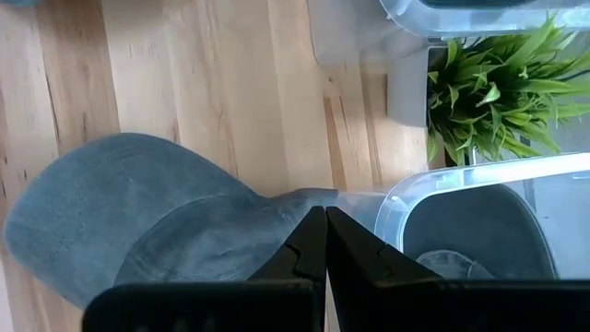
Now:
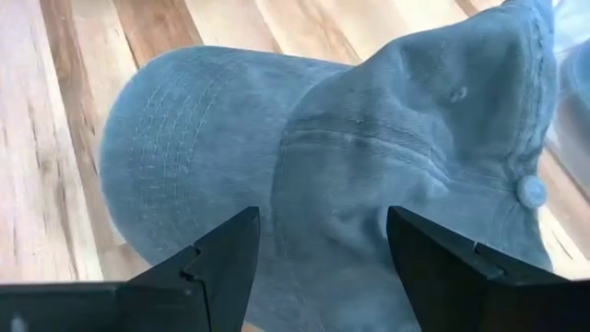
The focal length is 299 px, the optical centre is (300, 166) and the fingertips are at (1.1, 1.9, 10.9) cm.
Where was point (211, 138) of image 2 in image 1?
[86, 238]
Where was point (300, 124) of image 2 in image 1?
[138, 253]
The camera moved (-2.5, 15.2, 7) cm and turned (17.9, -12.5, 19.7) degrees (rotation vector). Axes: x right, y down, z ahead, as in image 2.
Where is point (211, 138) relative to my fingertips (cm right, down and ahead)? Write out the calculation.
Match in image 1: (86, 238)
Lens distortion: small
Without the rotation = (86, 238) rotated by (-17.9, 12.5, -19.7) degrees = (199, 396)
Parallax in y = 396 − 138 = 258 px
Pixels from centre = 396 − 166 = 230 px
Depth = (focal length × move down − pixels from centre × move ahead) / parallax = (299 × 15.2 − 230 × 7) / 258 = (4544.8 − 1610) / 258 = 2934.8 / 258 = 11.4 cm
Right of the camera = (x − centre x) × depth / focal length = (211 − 300) × 11.4 / 299 = -3.4 cm
Down from the camera = (y − centre y) × depth / focal length = (138 − 166) × 11.4 / 299 = -1.1 cm
From the fingertips = (right, down, depth) − fingertips = (-3.4, -1.1, 11.4) − (1.1, 1.9, 10.9) = (-4.5, -3.0, 0.5) cm
Would the fingertips close on that exact spot? no
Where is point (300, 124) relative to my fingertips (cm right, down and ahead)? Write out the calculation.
Match in image 1: (138, 253)
Lens distortion: small
Without the rotation = (138, 253) rotated by (-17.9, 12.5, -19.7) degrees = (251, 401)
Parallax in y = 401 − 124 = 277 px
Pixels from centre = 401 − 166 = 235 px
Depth = (focal length × move down − pixels from centre × move ahead) / parallax = (299 × 15.2 − 235 × 7) / 277 = (4544.8 − 1645) / 277 = 2899.8 / 277 = 10.5 cm
Right of the camera = (x − centre x) × depth / focal length = (300 − 300) × 10.5 / 299 = 0.0 cm
Down from the camera = (y − centre y) × depth / focal length = (124 − 166) × 10.5 / 299 = -1.5 cm
From the fingertips = (right, down, depth) − fingertips = (0.0, -1.5, 10.5) − (1.1, 1.9, 10.9) = (-1.1, -3.4, -0.4) cm
Would the fingertips close on that exact spot? no
